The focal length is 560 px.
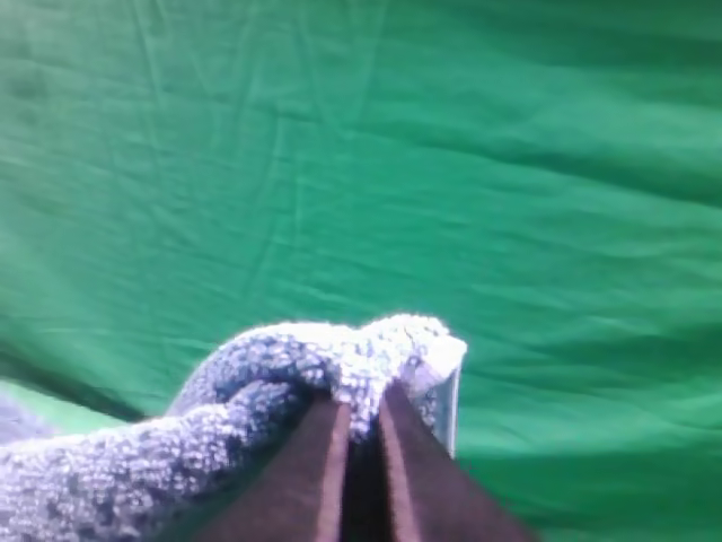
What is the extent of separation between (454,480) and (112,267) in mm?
427

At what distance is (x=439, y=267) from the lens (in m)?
0.35

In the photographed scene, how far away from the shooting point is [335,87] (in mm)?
307

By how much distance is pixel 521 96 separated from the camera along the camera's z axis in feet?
0.91

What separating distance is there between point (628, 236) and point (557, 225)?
3.6 centimetres

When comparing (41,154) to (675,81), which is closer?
(675,81)

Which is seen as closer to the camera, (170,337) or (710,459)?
(710,459)

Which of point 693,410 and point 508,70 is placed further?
point 693,410

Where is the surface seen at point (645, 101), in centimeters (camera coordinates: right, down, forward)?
(13.1, -7.2, 25.8)

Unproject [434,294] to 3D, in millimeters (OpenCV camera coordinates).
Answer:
(49, 23, 361)

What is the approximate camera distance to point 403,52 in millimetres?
284

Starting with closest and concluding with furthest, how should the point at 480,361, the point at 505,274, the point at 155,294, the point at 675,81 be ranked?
1. the point at 675,81
2. the point at 505,274
3. the point at 480,361
4. the point at 155,294

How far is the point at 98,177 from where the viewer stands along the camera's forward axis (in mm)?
402

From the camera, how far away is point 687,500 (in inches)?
15.03

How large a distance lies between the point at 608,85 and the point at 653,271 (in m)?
0.10

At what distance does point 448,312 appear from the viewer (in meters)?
0.36

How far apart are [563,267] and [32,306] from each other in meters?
0.45

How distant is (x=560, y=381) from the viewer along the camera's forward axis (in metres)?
0.36

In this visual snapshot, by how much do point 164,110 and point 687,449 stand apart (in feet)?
1.28

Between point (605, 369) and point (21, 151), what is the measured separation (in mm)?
431

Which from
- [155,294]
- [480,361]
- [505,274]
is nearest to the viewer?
[505,274]

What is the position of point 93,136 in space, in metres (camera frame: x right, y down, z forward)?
(-0.181, -0.083, 0.383)

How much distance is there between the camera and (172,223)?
1.321 ft
